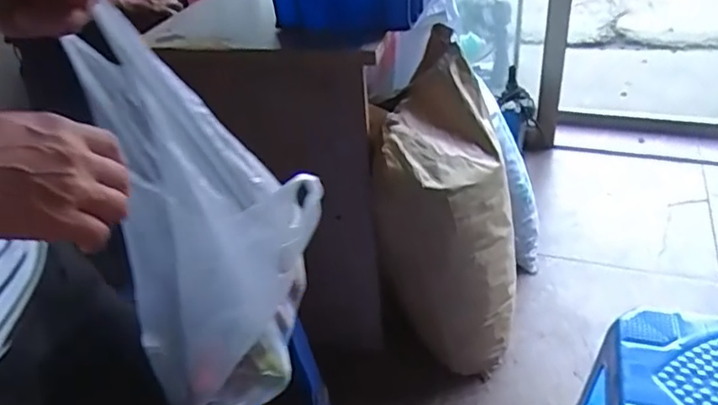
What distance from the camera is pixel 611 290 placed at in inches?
60.37

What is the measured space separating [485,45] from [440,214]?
1.59m

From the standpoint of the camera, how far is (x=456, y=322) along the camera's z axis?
1.28 meters

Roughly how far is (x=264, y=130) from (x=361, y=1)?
0.29 metres

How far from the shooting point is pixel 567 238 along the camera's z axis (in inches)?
71.01

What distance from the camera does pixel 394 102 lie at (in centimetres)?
118.9

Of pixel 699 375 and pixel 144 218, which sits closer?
pixel 144 218

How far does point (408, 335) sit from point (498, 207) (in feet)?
1.14

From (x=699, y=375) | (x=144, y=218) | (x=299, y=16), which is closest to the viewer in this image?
(x=144, y=218)

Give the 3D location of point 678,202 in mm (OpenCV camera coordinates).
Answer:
(971, 1, 1819)

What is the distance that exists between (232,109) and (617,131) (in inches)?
60.73

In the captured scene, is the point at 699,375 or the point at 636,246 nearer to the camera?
the point at 699,375

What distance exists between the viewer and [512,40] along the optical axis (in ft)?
7.86

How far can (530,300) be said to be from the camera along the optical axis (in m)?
1.51

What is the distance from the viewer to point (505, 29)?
2399 millimetres

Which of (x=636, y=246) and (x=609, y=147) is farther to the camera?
(x=609, y=147)

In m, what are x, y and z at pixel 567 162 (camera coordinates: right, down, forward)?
(0.716, -0.135, 2.052)

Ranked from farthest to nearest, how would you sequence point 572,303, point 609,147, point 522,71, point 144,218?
point 522,71 > point 609,147 > point 572,303 > point 144,218

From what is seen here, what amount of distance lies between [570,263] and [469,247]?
1.849 feet

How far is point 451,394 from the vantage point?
130.2 centimetres

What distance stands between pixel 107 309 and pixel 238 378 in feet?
0.58

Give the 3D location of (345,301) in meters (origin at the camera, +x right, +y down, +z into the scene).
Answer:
(-0.031, 0.217, 1.310)

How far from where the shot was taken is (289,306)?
2.039 feet
